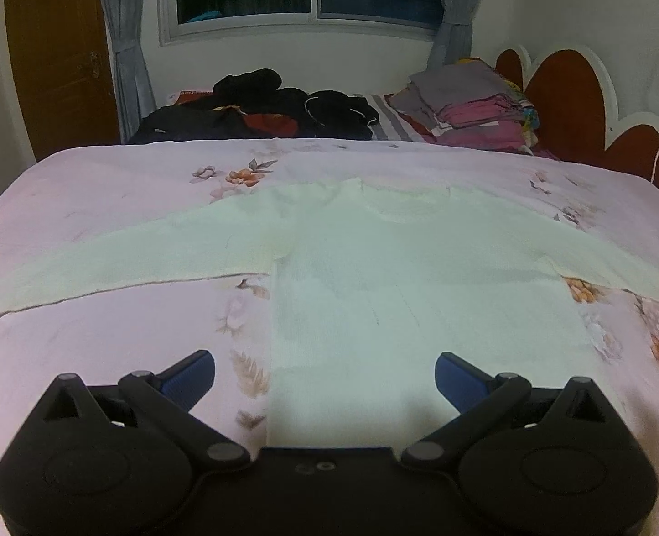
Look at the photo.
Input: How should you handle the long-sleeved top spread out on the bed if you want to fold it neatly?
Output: Grip the fabric gently by its edges, fold the sleeves inward and smooth out any wrinkles before folding the body.
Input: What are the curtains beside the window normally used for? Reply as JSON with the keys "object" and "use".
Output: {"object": "curtains", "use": "covering the window to block light and give privacy"}
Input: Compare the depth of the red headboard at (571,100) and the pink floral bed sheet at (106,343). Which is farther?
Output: the red headboard
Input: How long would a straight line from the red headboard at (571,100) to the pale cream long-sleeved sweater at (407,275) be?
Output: about 59.2 inches
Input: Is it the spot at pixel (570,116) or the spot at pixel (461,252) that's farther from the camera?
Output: the spot at pixel (570,116)
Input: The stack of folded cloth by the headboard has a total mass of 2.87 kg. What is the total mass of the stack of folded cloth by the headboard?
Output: The stack of folded cloth has a total mass of 2.87 kg.
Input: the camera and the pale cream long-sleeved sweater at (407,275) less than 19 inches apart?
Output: yes
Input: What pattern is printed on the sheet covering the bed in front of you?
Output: flowers and leaves
